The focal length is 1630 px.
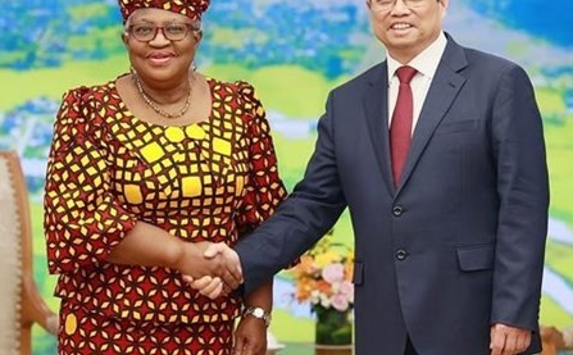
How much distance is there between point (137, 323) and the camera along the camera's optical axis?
375 centimetres

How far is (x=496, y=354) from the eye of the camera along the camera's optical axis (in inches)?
148

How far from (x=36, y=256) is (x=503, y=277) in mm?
2856

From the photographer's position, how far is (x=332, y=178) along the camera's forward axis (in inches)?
161

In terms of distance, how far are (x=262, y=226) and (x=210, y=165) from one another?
303mm

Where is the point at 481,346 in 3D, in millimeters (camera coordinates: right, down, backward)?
(455, 395, -3814)

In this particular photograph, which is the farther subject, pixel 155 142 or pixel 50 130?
pixel 50 130

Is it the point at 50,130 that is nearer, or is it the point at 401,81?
the point at 401,81

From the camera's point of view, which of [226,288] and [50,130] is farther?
[50,130]

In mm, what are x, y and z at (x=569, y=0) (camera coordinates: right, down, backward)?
(1066, -666, -6133)

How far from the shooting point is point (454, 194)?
3.81 meters

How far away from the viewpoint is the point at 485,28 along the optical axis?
6.14 metres

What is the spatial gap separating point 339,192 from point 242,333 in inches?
17.7

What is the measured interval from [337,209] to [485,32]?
2169mm

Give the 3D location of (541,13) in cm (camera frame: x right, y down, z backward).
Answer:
(96, -62, -613)

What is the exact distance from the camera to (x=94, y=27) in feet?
20.3

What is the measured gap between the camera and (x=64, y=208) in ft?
12.2

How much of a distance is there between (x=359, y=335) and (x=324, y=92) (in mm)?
2313

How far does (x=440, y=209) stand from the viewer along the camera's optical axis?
381cm

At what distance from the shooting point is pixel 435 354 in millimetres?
3790

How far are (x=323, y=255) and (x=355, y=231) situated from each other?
4.27ft
